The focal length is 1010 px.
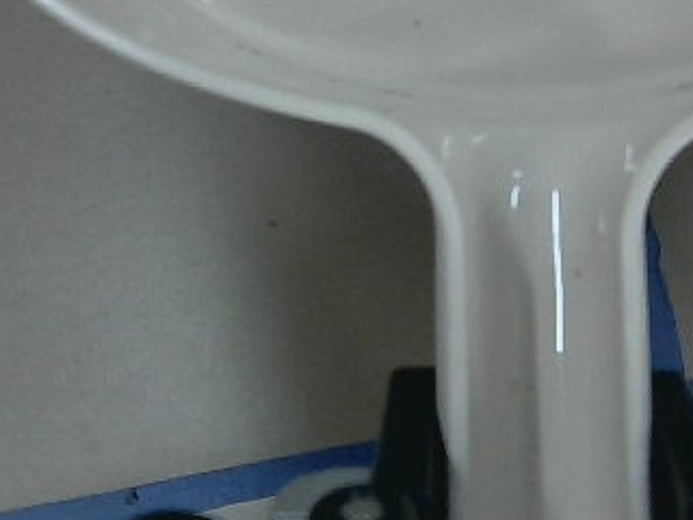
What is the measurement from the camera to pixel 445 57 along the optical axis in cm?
21.0

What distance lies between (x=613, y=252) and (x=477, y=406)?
0.096 feet

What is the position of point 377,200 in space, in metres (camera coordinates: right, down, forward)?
(0.008, -0.014, 0.246)

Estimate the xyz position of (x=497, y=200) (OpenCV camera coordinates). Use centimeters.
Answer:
(2.2, -0.9, 14.8)

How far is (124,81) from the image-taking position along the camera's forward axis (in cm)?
24.9

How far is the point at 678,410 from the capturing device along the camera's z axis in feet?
0.442

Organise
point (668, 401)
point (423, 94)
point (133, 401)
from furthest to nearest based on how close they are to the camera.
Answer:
point (133, 401) → point (423, 94) → point (668, 401)

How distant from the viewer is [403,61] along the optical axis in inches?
8.31

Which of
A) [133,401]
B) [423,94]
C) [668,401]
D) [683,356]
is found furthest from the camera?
[133,401]

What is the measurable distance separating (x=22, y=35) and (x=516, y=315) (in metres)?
0.159

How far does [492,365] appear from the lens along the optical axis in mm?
143

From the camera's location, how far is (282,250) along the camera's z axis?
0.830 feet

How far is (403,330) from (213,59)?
98mm

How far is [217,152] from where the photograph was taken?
0.250m

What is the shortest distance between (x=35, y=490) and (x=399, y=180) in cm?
12.7

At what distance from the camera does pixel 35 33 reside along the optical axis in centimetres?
25.0

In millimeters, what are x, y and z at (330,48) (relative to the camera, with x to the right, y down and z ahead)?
(-3, -45, 214)

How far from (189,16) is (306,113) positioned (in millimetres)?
64

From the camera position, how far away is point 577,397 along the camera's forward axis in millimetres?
139

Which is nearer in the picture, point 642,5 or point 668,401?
point 668,401

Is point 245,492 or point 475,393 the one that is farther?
point 245,492

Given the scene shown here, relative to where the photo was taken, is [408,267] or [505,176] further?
[408,267]

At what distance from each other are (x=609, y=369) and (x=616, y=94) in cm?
7.3
